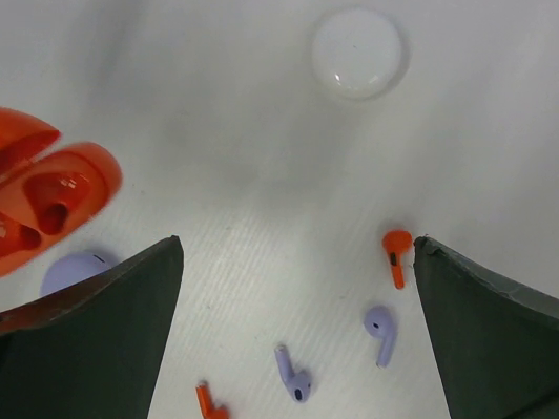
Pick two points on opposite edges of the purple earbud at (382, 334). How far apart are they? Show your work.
Physical size ≈ 2.8 cm
Edges: (374, 308), (390, 357)
Apparent size = √((390 - 374)² + (357 - 308)²) = 52 px
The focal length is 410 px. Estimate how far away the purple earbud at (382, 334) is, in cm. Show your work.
Depth = focal length × physical size / apparent size = 410 × 2.8 / 52 = 22.1 cm
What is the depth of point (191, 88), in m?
0.255
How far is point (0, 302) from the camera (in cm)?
27.6
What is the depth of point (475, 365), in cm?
9.7
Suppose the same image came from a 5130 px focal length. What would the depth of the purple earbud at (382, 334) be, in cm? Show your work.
Depth = focal length × physical size / apparent size = 5130 × 2.8 / 52 = 276.2 cm
